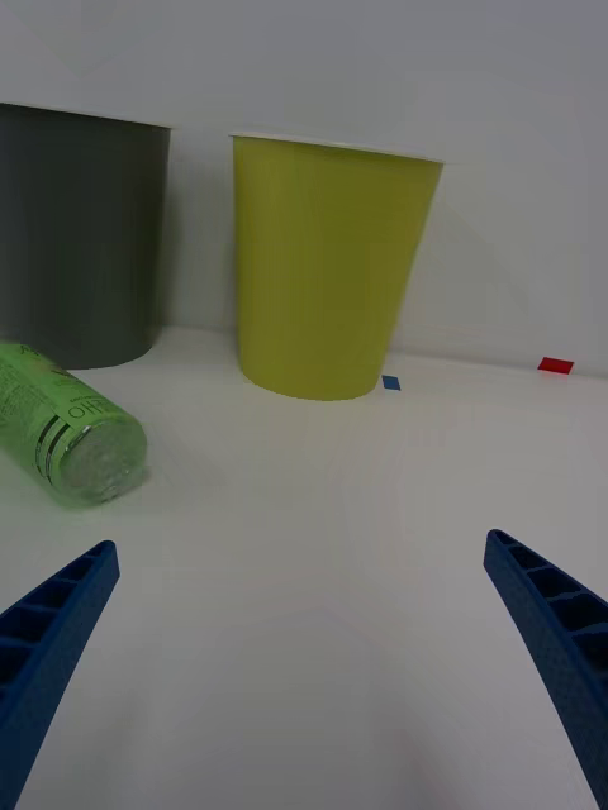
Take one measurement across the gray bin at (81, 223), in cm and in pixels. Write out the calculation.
True span ≈ 22.6 cm
Edges: (70, 367), (85, 116)
Apparent span = √((85 − 70)² + (367 − 116)²) = 251 px
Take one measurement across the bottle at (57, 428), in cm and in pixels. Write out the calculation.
True span ≈ 6.4 cm
Edges: (29, 469), (88, 386)
Apparent span = √((88 − 29)² + (469 − 386)²) = 102 px
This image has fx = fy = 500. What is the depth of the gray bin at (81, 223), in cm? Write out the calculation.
Distance from the camera = focal length × true span / apparent span = 500 × 22.6 / 251 = 45.0 cm
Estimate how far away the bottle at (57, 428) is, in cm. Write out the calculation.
Distance from the camera = focal length × true span / apparent span = 500 × 6.4 / 102 = 31.4 cm
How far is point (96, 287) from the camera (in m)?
0.467
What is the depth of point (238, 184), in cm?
44.3
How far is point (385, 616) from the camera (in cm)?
26.9
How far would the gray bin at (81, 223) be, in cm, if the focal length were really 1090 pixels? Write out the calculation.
Distance from the camera = focal length × true span / apparent span = 1090 × 22.6 / 251 = 98.1 cm
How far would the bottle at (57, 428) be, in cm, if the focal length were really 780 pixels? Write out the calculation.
Distance from the camera = focal length × true span / apparent span = 780 × 6.4 / 102 = 48.9 cm
